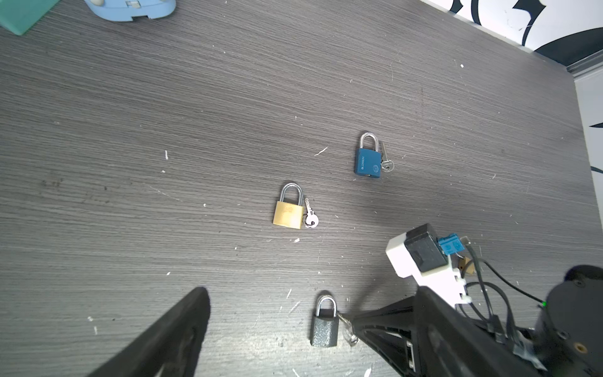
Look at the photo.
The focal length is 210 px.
Q: Would moving right or moving left take the gripper away from the brass padlock at (x=290, y=212)?
[a] left
[b] right
A: b
Q: To reach the blue padlock at (x=367, y=156) in this image, which way should the black padlock at (x=325, y=326) go vertically?
[a] down
[b] up
A: b
Q: Tell me if the fingertips are on the left or right side of the blue padlock at (x=367, y=156) as seen in the image.
[a] right
[b] left
A: b
